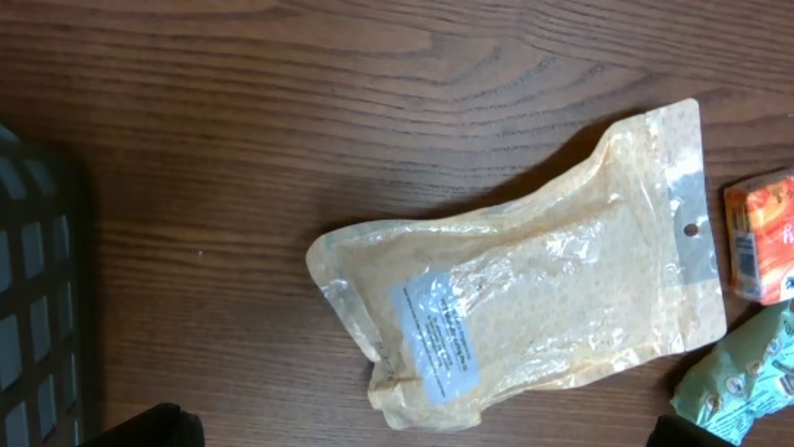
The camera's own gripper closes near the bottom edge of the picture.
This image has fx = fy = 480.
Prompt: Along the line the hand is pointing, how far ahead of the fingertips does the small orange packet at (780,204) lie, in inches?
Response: Approximately 8 in

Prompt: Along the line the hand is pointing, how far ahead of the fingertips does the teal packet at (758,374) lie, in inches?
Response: Approximately 6 in

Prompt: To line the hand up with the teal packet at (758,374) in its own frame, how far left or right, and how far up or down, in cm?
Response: Right by 21 cm and down by 12 cm

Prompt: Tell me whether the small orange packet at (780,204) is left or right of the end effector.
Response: Right

